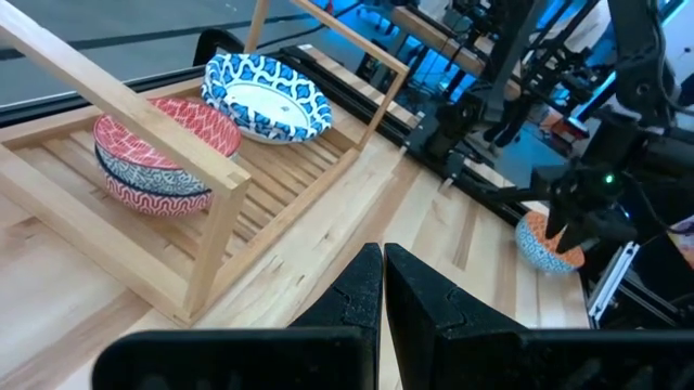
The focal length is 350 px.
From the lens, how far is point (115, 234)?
11.63 inches

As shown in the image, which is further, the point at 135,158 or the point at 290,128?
the point at 290,128

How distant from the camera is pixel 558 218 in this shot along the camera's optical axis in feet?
1.768

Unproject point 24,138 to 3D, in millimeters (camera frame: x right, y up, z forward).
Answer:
(-312, 58, 332)

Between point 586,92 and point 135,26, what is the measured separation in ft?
9.438

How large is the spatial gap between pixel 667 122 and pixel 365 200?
0.400m

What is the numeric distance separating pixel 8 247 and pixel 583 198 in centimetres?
63.4

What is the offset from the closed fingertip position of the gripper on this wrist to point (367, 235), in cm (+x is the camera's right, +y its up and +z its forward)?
(1.3, -3.2, 37.8)

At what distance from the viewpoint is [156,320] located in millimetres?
291

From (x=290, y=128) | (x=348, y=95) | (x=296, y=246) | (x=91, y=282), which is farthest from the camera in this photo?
(x=348, y=95)

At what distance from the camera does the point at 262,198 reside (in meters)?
0.444

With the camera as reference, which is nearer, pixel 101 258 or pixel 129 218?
pixel 101 258

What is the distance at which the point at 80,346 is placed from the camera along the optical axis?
25.5cm

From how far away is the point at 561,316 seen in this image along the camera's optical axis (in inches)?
22.21

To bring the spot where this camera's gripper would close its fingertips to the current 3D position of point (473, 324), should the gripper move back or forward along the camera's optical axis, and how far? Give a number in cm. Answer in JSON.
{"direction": "back", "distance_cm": 5.1}

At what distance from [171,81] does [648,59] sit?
0.634m

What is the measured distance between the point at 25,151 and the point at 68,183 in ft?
0.173

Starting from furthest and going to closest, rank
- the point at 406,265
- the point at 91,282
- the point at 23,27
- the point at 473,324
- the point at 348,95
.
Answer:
the point at 348,95
the point at 91,282
the point at 23,27
the point at 406,265
the point at 473,324

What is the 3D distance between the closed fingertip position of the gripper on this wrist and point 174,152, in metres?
0.147

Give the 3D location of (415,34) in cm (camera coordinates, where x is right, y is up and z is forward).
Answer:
(38.1, 95.3, 202.2)

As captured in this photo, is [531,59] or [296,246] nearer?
[296,246]

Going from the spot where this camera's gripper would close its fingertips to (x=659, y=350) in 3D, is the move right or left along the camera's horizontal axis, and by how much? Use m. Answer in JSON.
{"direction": "right", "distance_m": 0.021}

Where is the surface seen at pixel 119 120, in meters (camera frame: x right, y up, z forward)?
(-0.133, 0.045, 0.201)

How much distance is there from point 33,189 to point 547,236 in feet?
2.180

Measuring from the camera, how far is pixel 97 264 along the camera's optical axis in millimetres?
299

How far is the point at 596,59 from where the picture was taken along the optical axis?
218.9cm

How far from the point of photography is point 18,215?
0.297 meters
